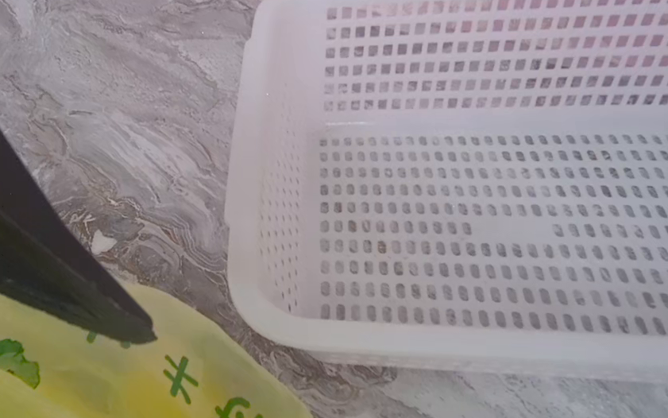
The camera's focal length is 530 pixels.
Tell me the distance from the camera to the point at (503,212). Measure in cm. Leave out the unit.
41.0
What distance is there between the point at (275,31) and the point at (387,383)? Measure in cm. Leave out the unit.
22.7
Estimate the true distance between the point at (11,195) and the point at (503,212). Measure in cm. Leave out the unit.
36.0
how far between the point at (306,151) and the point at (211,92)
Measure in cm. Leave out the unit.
11.5
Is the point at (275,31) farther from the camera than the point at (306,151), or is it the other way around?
point at (306,151)
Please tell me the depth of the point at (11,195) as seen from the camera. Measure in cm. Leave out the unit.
9.5
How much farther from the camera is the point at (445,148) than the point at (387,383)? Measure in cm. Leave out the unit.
11.0
